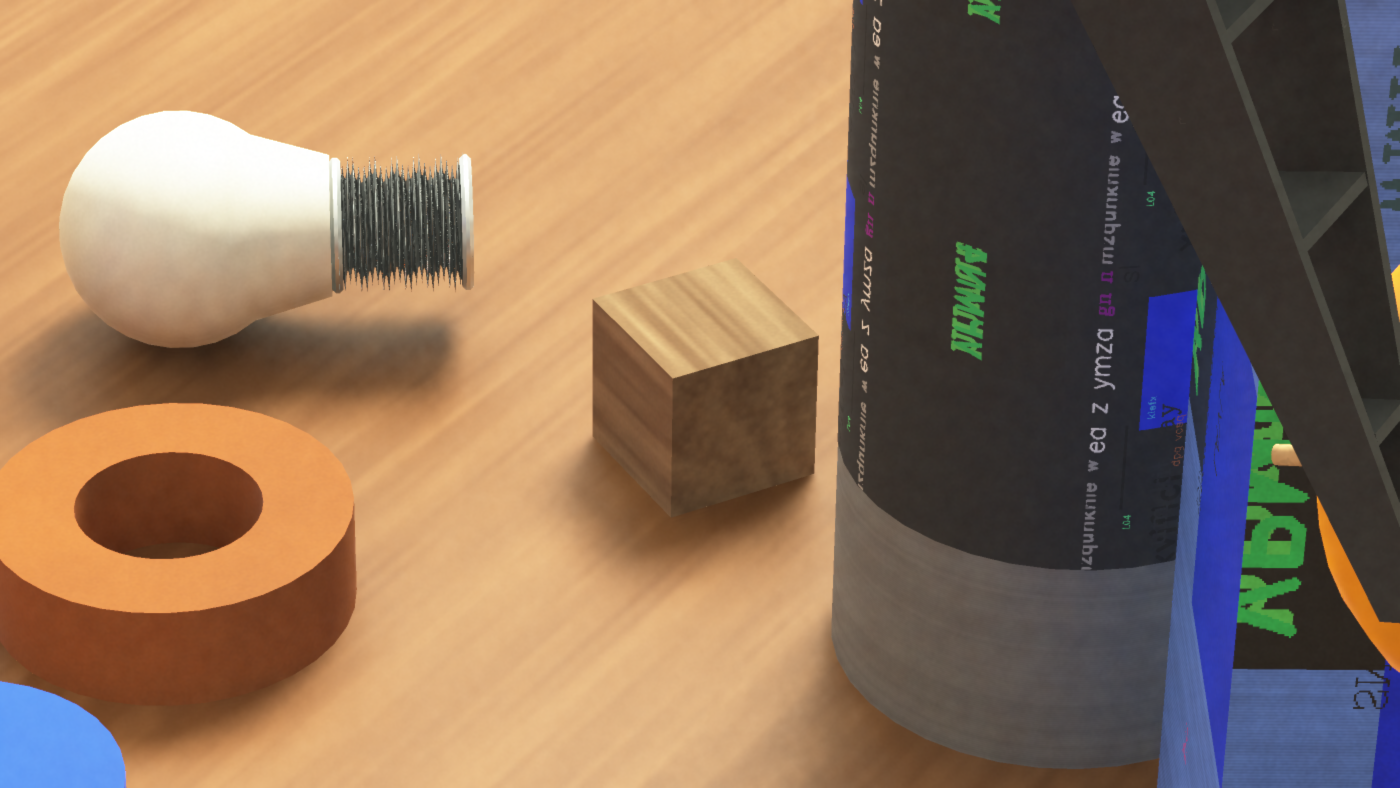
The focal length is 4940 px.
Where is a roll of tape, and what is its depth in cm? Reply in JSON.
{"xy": [176, 605], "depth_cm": 81.3}
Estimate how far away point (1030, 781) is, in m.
0.807
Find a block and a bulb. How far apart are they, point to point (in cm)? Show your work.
Block: pixel (704, 386), depth ≈ 85.8 cm
Bulb: pixel (244, 227), depth ≈ 88.9 cm
Difference in the image plane ≈ 8.8 cm
Depth difference = 88.9 - 85.8 = 3.1 cm
Total distance = √(difference in the image plane² + depth difference²) = √(8.8² + 3.1²) = 9.3 cm
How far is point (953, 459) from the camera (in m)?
0.784
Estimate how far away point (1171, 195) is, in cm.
50.6
